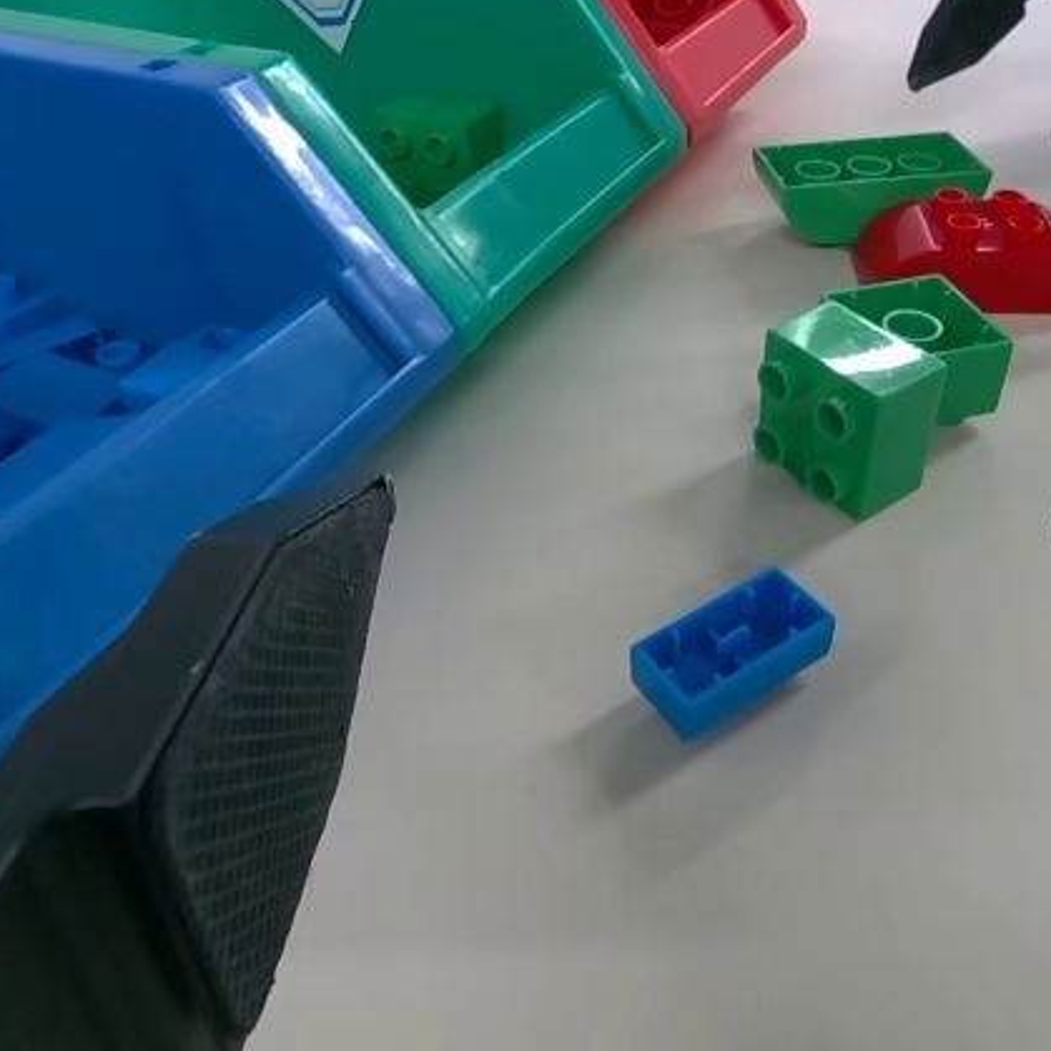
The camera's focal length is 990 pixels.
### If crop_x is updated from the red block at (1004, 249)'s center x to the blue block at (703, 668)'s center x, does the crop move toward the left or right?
left

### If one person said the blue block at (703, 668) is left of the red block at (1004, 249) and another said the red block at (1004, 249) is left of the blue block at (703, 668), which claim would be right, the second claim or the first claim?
the first claim

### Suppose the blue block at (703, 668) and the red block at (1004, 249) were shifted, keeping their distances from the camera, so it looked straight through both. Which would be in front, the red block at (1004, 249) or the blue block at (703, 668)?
the blue block

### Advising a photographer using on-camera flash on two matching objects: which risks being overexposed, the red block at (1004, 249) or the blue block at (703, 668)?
the blue block

